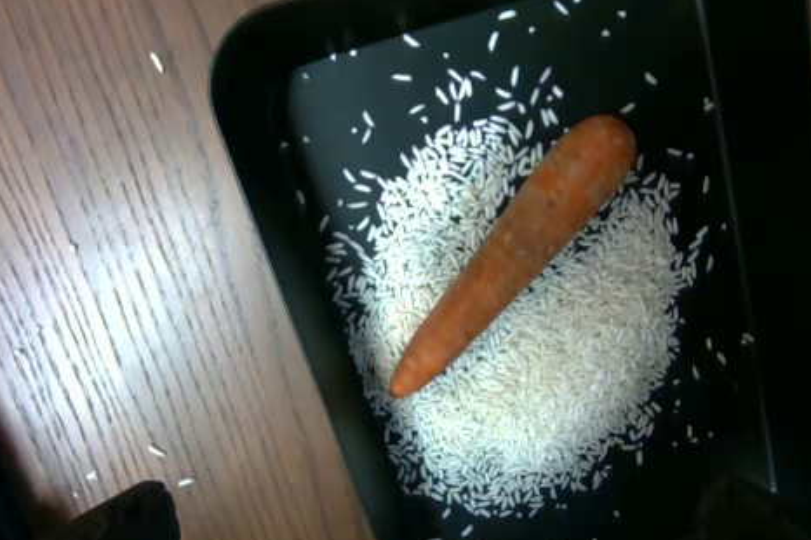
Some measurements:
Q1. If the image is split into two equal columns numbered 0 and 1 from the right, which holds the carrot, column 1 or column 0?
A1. column 0

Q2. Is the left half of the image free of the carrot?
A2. yes

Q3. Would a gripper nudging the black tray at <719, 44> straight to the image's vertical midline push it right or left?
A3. left

